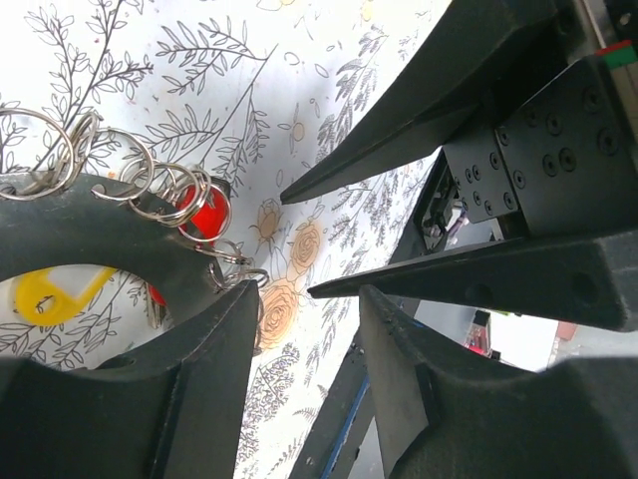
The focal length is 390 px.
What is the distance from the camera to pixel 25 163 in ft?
0.34

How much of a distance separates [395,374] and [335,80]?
0.562 ft

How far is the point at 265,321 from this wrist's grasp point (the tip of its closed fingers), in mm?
68

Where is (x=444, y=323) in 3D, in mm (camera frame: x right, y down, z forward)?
(191, 116, 562)

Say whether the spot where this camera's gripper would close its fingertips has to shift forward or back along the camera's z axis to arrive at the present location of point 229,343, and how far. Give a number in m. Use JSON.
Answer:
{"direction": "back", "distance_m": 0.049}

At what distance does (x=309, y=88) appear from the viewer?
0.20 m

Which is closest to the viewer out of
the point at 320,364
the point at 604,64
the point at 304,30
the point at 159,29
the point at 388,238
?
the point at 604,64

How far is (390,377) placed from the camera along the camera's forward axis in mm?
91

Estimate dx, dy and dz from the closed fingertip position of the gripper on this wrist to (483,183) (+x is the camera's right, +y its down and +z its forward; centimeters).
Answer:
(6.8, -4.1, 0.1)

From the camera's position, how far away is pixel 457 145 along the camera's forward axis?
16.3cm

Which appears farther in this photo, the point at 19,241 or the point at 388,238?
the point at 388,238

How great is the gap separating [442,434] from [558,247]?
0.200ft

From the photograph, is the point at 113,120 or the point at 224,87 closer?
the point at 113,120

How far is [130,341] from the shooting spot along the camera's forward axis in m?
0.14

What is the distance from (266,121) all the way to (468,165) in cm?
8.9

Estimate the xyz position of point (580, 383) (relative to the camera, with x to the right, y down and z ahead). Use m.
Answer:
(0.023, 0.012, 0.033)

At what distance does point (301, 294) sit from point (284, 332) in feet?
0.08

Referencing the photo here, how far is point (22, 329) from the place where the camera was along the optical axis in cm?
11.3

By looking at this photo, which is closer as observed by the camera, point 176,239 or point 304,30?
point 176,239

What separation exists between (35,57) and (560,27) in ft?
0.44

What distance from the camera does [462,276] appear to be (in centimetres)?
12.4

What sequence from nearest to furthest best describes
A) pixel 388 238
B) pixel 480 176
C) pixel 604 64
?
pixel 604 64 → pixel 480 176 → pixel 388 238

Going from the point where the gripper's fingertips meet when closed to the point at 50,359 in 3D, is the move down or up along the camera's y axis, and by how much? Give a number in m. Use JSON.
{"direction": "down", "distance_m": 0.019}

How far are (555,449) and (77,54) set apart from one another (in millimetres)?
135

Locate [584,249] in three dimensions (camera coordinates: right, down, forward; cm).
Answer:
(6.2, 0.2, 8.7)

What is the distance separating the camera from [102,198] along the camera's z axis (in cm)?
11.9

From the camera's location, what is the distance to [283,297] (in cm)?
21.7
